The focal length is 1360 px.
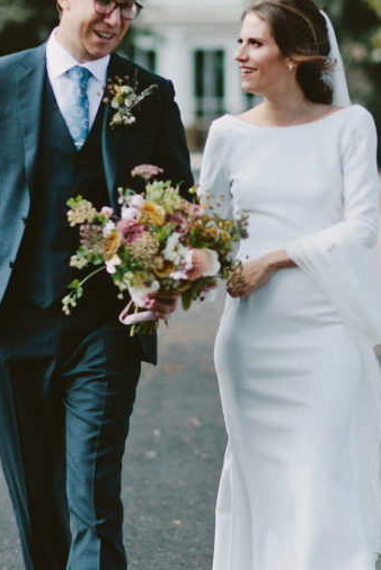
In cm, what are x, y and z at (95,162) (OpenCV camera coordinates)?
(-30, -39, 432)

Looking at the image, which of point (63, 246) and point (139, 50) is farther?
point (139, 50)

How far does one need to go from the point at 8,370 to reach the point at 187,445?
369 cm

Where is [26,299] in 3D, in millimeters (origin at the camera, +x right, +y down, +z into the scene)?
(-518, 44, 4317)

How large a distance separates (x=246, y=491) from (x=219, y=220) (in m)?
0.96

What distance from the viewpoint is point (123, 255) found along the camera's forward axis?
13.2 ft

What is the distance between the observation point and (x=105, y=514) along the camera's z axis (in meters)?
4.19

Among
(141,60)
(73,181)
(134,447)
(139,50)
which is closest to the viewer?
(73,181)

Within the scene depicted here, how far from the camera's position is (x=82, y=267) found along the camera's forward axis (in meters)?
4.24

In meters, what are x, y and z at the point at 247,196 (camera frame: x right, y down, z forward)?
(0.19, -0.30, 4.64)

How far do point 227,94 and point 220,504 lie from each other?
129ft

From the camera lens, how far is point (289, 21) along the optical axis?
460 cm

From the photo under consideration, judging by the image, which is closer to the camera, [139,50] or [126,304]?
[126,304]

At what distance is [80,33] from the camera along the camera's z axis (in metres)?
4.24

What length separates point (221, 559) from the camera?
463 cm

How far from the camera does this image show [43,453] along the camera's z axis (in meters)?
4.46

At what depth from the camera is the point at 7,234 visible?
4295 millimetres

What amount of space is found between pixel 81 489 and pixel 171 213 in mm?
898

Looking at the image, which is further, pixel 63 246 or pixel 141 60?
pixel 141 60

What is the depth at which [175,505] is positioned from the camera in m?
6.74

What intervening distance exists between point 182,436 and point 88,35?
4276 mm

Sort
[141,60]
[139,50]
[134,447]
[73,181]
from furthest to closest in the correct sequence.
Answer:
[141,60], [139,50], [134,447], [73,181]

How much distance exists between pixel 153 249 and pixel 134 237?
0.07 metres
